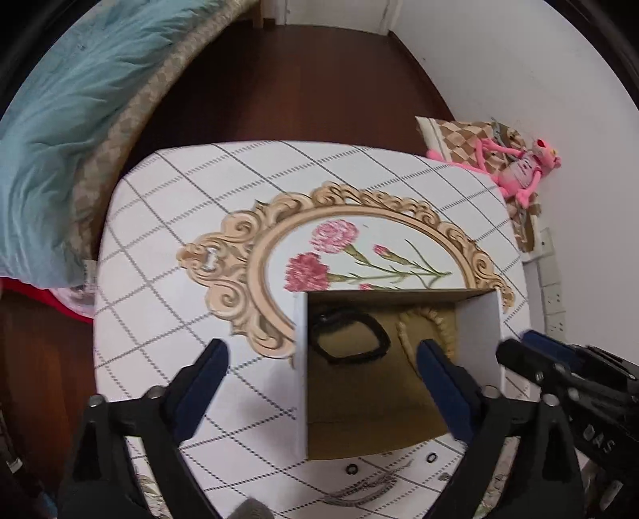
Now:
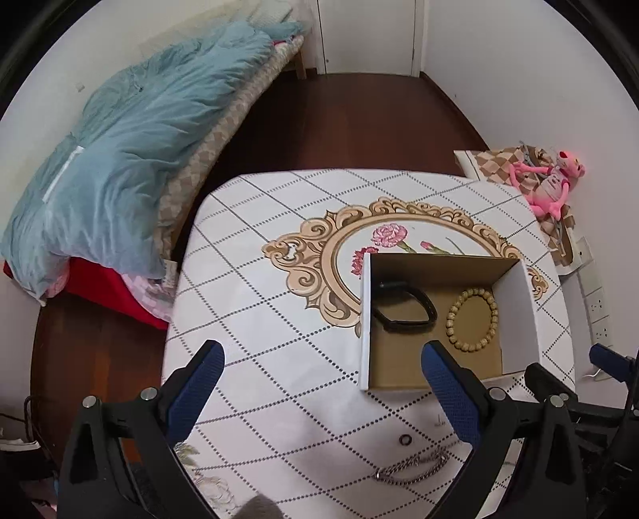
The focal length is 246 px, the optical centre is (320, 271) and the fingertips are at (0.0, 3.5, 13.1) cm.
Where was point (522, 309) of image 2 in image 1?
[489, 343]
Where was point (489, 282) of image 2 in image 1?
[453, 300]
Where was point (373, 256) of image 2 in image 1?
[310, 290]
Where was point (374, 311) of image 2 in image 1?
[313, 345]
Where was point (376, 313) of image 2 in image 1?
[315, 347]
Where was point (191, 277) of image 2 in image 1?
[105, 293]
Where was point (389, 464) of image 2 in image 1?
[337, 489]
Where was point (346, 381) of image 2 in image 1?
[284, 417]
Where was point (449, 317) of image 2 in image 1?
[403, 344]
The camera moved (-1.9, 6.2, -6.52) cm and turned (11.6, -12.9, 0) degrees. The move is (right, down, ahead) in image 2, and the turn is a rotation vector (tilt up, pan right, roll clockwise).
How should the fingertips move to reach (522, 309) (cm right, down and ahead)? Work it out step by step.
In image 1: (489, 343)
Lens distortion: too large to triangulate
Depth by eye ≈ 19.3 cm
Right of the camera ≈ 21.4 cm
Down from the camera ≈ 4.0 cm
From the fingertips = (right, down, depth) - fingertips = (21.4, 4.0, 19.3) - (0.0, 3.5, 13.1) = (21.4, 0.5, 6.2) cm
Is that point where the fingertips would close? no
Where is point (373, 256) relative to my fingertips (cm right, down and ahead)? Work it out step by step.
In image 1: (310, 290)
Lens distortion: small
Corrected for the turn = (310, 290) rotated by (-11.6, 12.9, 0) degrees = (367, 343)
Disparity in y = 343 - 256 = 87 px
Pixels from centre = 343 - 271 = 72 px
Depth = (focal length * move down - pixels from centre * move ahead) / disparity = (246 * 6.2 - 72 * (-6.52)) / 87 = (1525.2 - (-469.44)) / 87 = 1994.64 / 87 = 22.9 cm
Right of the camera = (x - centre x) * depth / focal length = (373 - 320) * 22.9 / 246 = 4.9 cm
Down from the camera = (y - centre y) * depth / focal length = (256 - 271) * 22.9 / 246 = -1.4 cm
From the fingertips = (right, down, depth) - fingertips = (4.9, -1.4, 22.9) - (0.0, 3.5, 13.1) = (4.9, -4.9, 9.8) cm
Is that point where the fingertips would close? no
